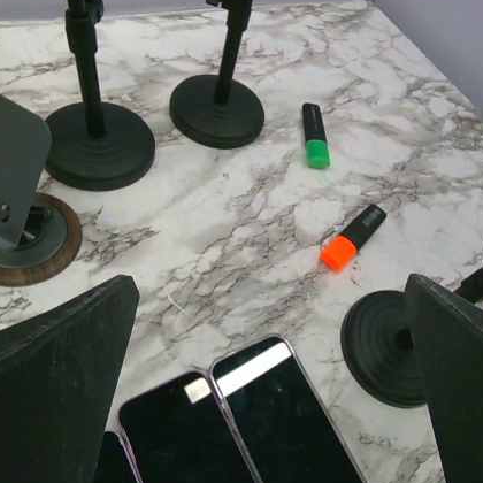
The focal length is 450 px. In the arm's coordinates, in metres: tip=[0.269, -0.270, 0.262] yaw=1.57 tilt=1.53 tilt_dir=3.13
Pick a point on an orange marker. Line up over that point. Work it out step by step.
Orange marker: pixel (339, 252)
Where the gripper would land: (186, 442)
Gap right in the picture ≈ 0.128 m
Gap up in the picture ≈ 0.185 m
Picture right, in the arm's axes = (cos(yaw), sin(yaw)) = (cos(1.57), sin(1.57)) = (0.001, 1.000)
Picture up, in the arm's axes = (-sin(yaw), cos(yaw)) = (-1.000, 0.001)
Move = gap right × picture right + gap up × picture up = 0.128 × (0.001, 1.000) + 0.185 × (-1.000, 0.001) = (-0.185, 0.128) m
Target = tip + move = (0.269, -0.270) + (-0.185, 0.128) = (0.084, -0.142) m
Distance to move = √((-0.185)² + 0.128²) = 0.225 m
Lined up before the move (within 0.02 m)? 0.225 ≥ 0.02, so no
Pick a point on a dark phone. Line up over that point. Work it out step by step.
Dark phone: pixel (301, 459)
Where the gripper would land: (186, 442)
Gap right in the picture ≈ 0.089 m
Gap up in the picture ≈ -0.006 m
Picture right, in the arm's axes = (cos(yaw), sin(yaw)) = (cos(1.57), sin(1.57)) = (0.001, 1.000)
Picture up, in the arm's axes = (-sin(yaw), cos(yaw)) = (-1.000, 0.001)
Move = gap right × picture right + gap up × picture up = 0.089 × (0.001, 1.000) + (-0.006) × (-1.000, 0.001) = (0.006, 0.089) m
Target = tip + move = (0.269, -0.270) + (0.006, 0.089) = (0.275, -0.181) m
Distance to move = √(0.006² + 0.089²) = 0.089 m
Lined up before the move (within 0.02 m)? 0.089 ≥ 0.02, so no
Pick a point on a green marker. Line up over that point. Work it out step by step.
Green marker: pixel (316, 145)
Where the gripper would land: (186, 442)
Gap right in the picture ≈ 0.106 m
Gap up in the picture ≈ 0.331 m
Picture right, in the arm's axes = (cos(yaw), sin(yaw)) = (cos(1.57), sin(1.57)) = (0.001, 1.000)
Picture up, in the arm's axes = (-sin(yaw), cos(yaw)) = (-1.000, 0.001)
Move = gap right × picture right + gap up × picture up = 0.106 × (0.001, 1.000) + 0.331 × (-1.000, 0.001) = (-0.331, 0.106) m
Target = tip + move = (0.269, -0.270) + (-0.331, 0.106) = (-0.062, -0.164) m
Distance to move = √((-0.331)² + 0.106²) = 0.348 m
Lined up before the move (within 0.02 m)? 0.348 ≥ 0.02, so no
